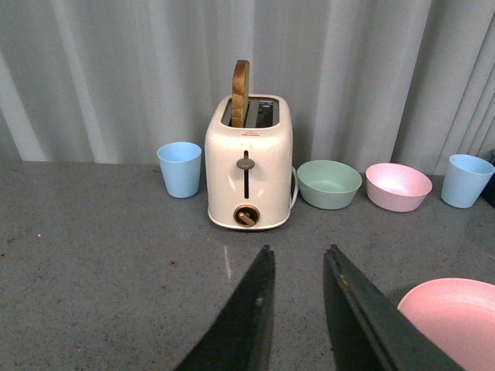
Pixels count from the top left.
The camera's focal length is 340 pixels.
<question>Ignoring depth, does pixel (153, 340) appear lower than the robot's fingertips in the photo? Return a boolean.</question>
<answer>true</answer>
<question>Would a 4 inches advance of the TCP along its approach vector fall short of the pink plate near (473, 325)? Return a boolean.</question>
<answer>true</answer>
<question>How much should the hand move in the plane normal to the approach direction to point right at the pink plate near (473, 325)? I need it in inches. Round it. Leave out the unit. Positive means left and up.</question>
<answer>(-10, -11)</answer>
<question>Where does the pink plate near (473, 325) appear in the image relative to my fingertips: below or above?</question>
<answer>below</answer>
